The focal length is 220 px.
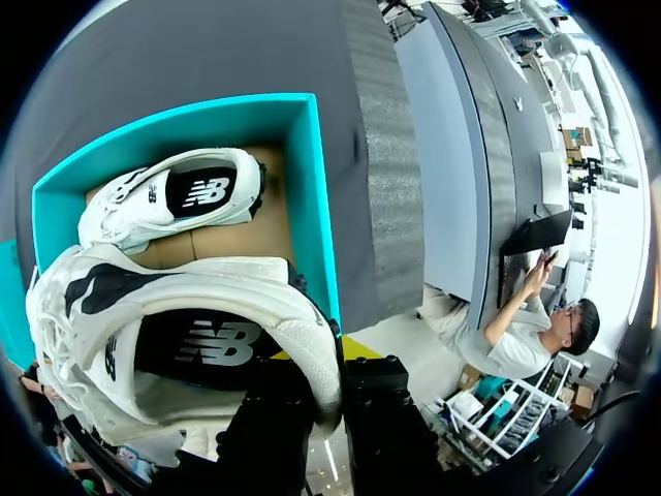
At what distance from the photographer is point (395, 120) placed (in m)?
0.338

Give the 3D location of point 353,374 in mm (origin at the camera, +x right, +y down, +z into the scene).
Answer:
(10, 48, 77)

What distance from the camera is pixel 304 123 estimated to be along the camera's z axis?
0.180 m

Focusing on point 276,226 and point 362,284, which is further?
point 362,284

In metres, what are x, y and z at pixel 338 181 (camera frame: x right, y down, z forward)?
(0.015, -0.111, 0.325)

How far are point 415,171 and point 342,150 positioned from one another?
155 mm

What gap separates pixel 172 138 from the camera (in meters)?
0.164

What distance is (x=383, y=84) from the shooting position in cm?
31.7

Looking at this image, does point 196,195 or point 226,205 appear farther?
point 196,195

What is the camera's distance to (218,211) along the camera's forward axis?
18.9cm

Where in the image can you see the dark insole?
(208, 346)

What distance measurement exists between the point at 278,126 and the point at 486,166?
1.949 feet

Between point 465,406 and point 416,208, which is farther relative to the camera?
point 465,406

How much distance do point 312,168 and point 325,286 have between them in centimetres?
10.8

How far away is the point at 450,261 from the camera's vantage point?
0.694 meters

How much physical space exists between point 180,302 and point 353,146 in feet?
1.086

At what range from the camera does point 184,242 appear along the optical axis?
0.257 m

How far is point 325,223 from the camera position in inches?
7.26
